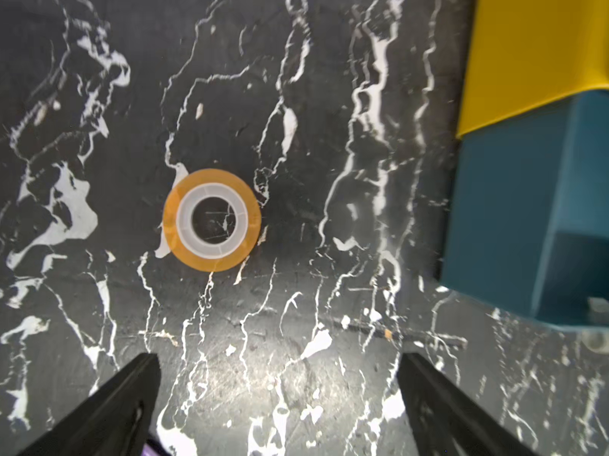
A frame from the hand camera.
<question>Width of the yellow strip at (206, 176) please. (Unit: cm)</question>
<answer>Approximately 5.6 centimetres.</answer>
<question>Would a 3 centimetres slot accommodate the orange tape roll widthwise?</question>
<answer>nope</answer>
